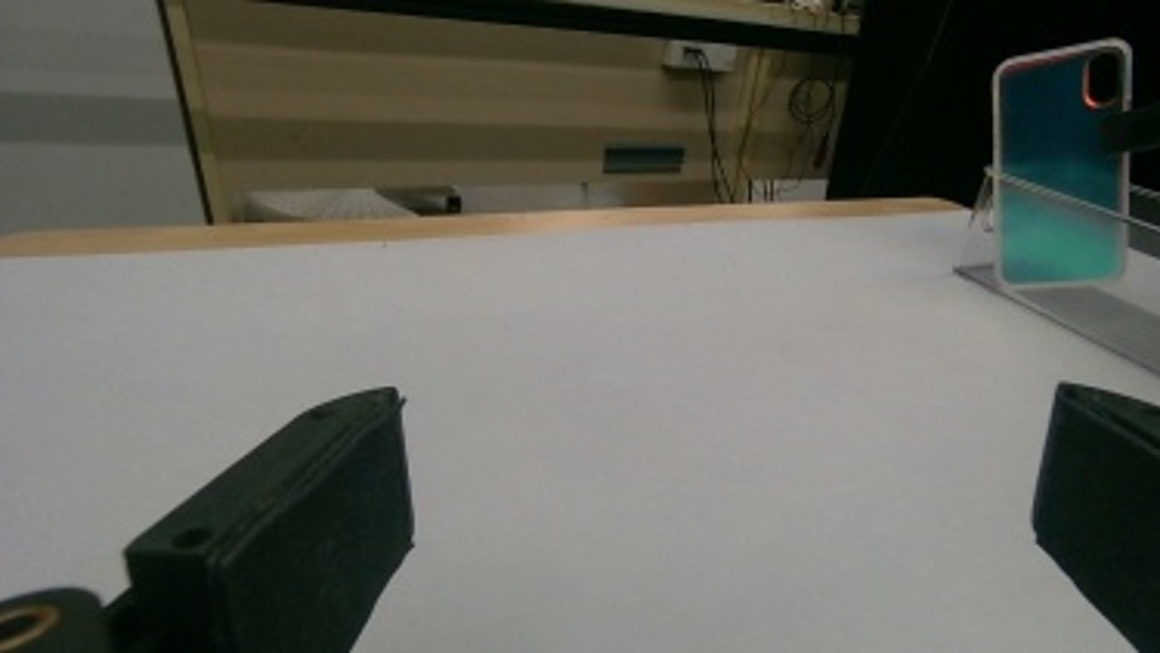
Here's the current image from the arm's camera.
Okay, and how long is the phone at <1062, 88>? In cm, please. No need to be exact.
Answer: 15 centimetres
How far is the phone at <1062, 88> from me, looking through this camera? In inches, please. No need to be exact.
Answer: 16 inches
